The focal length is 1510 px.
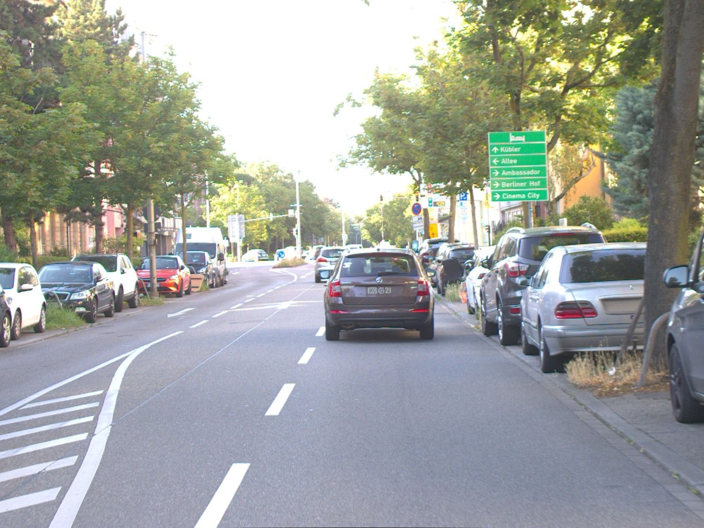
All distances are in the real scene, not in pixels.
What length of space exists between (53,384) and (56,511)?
924 cm

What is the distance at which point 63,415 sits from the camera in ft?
46.4

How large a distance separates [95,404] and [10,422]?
1.31m

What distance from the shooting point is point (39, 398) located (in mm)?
16141

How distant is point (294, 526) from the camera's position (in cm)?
812

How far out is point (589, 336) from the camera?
15.9m

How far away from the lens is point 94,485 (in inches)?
377

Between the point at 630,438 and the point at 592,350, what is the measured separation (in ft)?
14.6

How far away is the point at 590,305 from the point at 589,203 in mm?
52496

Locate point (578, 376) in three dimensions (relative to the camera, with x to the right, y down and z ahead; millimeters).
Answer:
(2357, 1169, 15710)

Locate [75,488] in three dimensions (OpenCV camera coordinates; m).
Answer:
(-1.73, 1.39, 9.44)

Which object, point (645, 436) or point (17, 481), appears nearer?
point (17, 481)

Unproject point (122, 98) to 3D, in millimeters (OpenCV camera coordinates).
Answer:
(-6773, -4864, 44505)

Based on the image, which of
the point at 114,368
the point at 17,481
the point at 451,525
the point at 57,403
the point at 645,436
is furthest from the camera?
the point at 114,368

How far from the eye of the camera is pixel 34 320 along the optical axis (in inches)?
1154

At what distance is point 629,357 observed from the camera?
15428mm

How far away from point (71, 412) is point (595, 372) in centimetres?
518

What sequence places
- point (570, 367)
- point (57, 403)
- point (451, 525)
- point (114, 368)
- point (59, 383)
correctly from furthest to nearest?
point (114, 368) → point (59, 383) → point (570, 367) → point (57, 403) → point (451, 525)

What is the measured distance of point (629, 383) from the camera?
14.6m

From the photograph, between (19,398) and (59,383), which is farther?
(59,383)

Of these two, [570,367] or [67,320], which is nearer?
[570,367]

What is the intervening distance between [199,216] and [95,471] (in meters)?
49.4

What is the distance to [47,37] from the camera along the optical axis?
59.0 m
